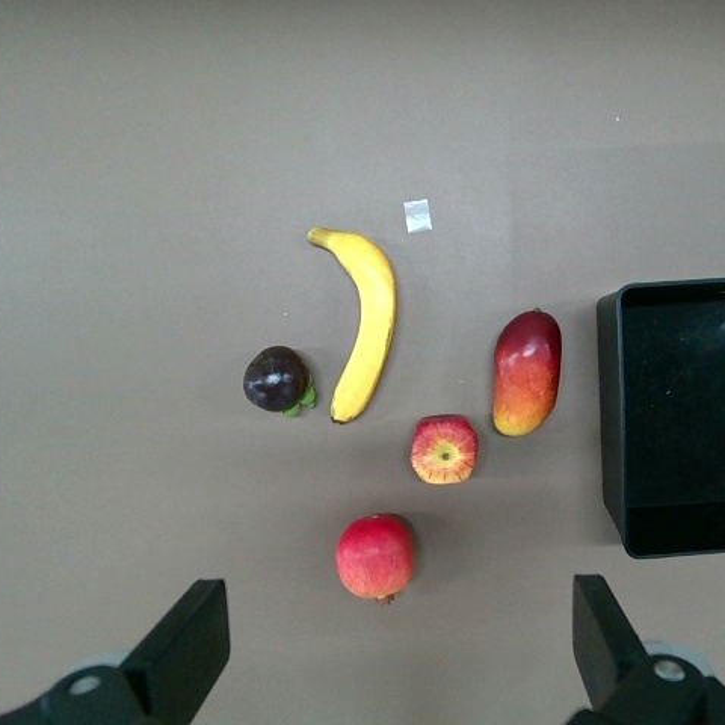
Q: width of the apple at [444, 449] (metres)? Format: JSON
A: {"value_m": 0.062}
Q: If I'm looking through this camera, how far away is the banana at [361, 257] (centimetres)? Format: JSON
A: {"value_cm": 55.2}
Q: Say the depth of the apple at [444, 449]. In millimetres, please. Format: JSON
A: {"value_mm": 542}
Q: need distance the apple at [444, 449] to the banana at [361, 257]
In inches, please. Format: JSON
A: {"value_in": 7.7}
